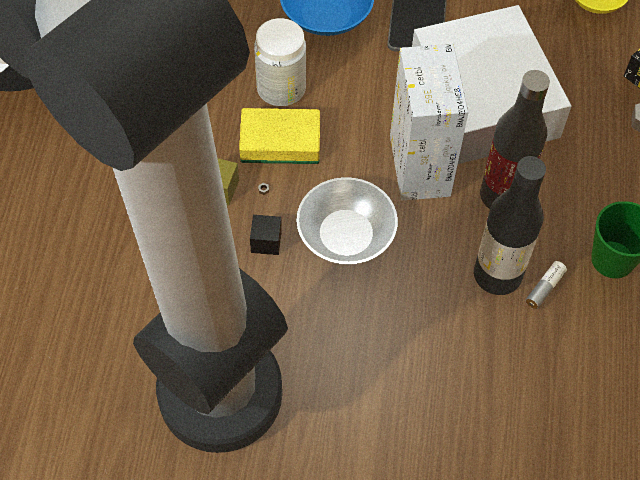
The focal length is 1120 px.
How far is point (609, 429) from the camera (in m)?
1.266
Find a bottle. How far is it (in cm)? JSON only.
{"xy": [511, 231], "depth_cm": 122.7}
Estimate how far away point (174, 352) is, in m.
1.079
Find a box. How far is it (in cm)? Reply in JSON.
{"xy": [427, 121], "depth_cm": 127.2}
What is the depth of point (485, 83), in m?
1.423
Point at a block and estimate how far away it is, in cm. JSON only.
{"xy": [265, 234], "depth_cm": 134.9}
